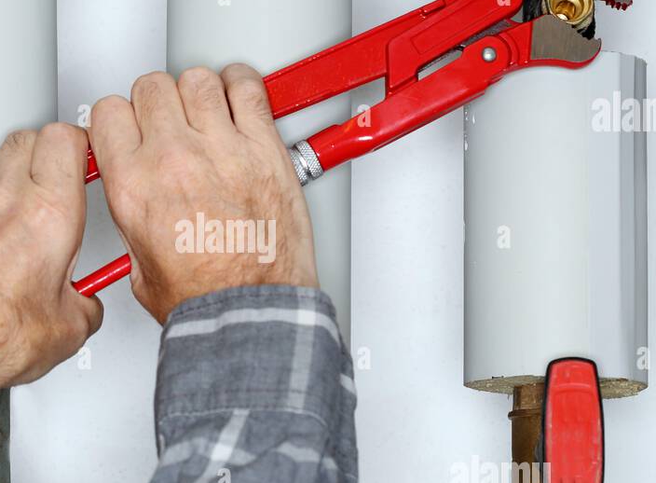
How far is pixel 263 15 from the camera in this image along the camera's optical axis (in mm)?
760

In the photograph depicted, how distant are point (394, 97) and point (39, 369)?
0.25 metres

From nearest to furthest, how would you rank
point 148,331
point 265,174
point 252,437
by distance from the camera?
point 252,437
point 265,174
point 148,331

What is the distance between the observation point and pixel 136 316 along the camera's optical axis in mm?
851

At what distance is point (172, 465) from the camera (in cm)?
56

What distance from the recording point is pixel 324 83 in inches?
29.4

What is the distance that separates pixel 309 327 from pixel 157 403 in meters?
0.08

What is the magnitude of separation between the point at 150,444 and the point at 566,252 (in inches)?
11.6

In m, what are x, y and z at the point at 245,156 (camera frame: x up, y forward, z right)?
(0.04, 0.66, -0.04)

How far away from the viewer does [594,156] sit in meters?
0.77

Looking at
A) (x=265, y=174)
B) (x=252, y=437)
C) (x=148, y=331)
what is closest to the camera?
(x=252, y=437)

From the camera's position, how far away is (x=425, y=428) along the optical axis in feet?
2.82

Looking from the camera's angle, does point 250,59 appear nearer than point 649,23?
Yes

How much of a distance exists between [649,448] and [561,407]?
16 centimetres

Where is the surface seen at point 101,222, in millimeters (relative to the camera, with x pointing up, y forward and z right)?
(12, 829, -147)

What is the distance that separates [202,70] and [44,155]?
10 cm

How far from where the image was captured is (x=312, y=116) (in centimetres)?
77

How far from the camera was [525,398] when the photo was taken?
2.56ft

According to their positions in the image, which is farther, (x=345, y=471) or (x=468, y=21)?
(x=468, y=21)

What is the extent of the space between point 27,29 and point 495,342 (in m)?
0.34

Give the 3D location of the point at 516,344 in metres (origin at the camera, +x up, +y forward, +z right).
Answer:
(-0.06, 0.76, 0.11)

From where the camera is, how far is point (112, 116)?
2.26 feet

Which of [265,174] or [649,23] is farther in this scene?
[649,23]
